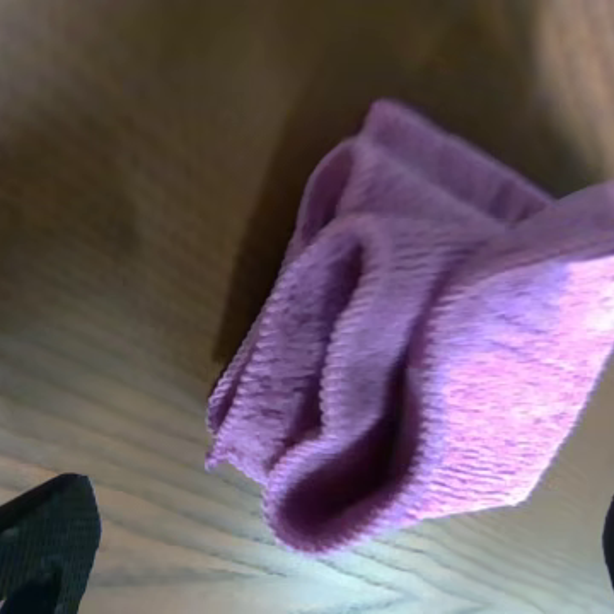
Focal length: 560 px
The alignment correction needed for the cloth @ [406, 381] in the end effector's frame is 1.4 centimeters to the right and 0.4 centimeters up.
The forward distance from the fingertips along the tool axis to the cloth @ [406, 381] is 3.2 centimeters.
